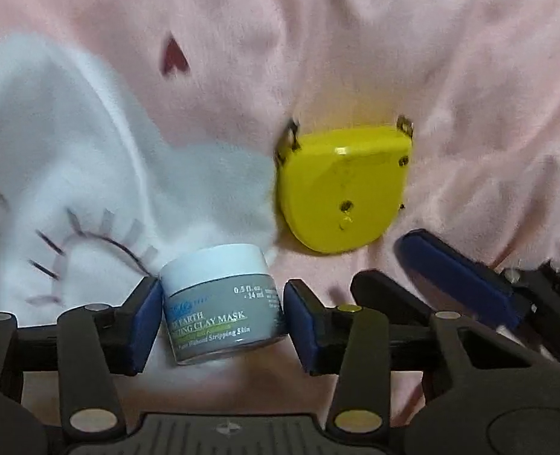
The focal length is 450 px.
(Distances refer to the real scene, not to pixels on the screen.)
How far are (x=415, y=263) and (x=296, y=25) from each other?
110 millimetres

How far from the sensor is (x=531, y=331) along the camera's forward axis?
164 millimetres

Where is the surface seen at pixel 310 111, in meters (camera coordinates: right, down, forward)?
(0.012, -0.043, 0.167)

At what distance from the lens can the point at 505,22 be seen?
173mm

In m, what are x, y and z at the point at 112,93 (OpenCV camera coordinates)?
(-0.059, -0.047, 0.146)

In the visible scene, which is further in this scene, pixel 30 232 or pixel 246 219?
pixel 246 219

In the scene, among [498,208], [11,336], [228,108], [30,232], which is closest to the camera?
[11,336]

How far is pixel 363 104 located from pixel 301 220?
52mm

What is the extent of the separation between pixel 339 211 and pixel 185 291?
7.3 centimetres

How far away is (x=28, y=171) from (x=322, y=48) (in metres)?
0.114

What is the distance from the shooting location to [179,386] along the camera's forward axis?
15.1 centimetres

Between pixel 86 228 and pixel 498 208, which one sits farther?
pixel 498 208

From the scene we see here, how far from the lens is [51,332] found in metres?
0.093

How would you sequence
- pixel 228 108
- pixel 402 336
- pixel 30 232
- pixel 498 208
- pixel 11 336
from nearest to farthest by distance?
pixel 11 336
pixel 402 336
pixel 30 232
pixel 228 108
pixel 498 208

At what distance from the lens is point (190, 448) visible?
0.055 metres

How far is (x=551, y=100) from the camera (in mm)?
169

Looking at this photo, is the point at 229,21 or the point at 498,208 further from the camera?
the point at 498,208

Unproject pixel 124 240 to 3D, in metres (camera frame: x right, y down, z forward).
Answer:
(-0.053, 0.005, 0.150)

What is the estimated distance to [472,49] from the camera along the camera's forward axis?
176mm

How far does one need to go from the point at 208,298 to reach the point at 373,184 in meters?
0.084

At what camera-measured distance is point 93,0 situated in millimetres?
136

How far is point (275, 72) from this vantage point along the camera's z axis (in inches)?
6.13
